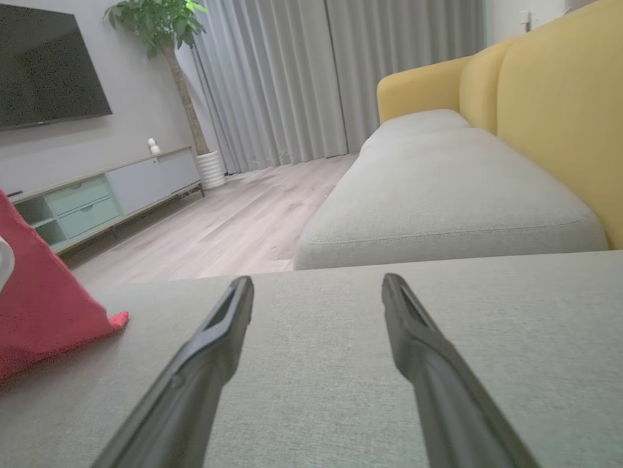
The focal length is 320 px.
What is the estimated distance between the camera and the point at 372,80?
3.486 m

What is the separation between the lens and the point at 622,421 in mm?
168

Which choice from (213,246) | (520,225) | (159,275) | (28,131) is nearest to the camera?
(520,225)

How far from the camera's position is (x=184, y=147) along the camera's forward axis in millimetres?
3046

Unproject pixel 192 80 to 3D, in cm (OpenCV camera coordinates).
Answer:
(-135.5, -174.1, 376.4)

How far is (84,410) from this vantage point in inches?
10.83

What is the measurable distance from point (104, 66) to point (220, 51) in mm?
1435

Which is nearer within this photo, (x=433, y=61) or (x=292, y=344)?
(x=292, y=344)

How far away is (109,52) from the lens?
275.5 cm

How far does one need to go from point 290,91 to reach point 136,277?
112.74 inches

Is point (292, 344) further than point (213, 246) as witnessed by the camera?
No

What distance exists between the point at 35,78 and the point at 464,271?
2830 mm

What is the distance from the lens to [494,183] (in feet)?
2.183

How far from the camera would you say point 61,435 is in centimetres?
25.4

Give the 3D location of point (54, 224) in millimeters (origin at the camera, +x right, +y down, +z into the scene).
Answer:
(-1523, -56, 1875)

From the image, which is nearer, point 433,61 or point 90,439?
point 90,439

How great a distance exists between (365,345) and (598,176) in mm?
586

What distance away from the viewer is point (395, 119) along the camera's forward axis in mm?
2513

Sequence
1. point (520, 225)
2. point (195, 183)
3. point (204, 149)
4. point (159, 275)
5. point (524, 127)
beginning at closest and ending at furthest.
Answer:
point (520, 225), point (524, 127), point (159, 275), point (195, 183), point (204, 149)

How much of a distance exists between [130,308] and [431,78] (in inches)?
105.45

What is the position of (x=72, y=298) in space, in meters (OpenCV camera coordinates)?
(-0.270, 0.072, 0.352)

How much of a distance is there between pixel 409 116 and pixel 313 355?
96.72 inches

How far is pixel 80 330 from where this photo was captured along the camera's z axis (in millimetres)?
366
